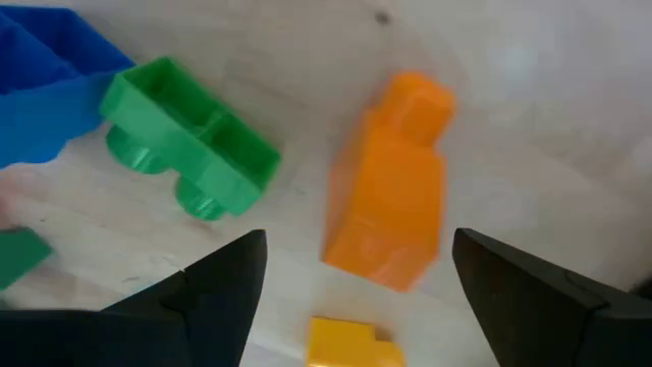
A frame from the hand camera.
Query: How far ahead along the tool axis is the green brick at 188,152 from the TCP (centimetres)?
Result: 2.3
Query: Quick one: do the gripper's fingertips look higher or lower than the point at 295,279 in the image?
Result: Higher.
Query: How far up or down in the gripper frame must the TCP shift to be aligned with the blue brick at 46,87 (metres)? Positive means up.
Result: 0.049
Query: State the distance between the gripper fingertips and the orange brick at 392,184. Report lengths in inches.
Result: 0.9
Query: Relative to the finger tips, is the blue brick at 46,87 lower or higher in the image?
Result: Higher.
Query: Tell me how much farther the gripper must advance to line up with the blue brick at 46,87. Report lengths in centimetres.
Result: 1.2
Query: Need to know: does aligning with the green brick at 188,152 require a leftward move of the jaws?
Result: Yes.
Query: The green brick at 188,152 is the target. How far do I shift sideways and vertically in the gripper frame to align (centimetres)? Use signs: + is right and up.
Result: (-6.2, 2.5)
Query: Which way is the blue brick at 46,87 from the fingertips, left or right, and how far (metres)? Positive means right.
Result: -0.100
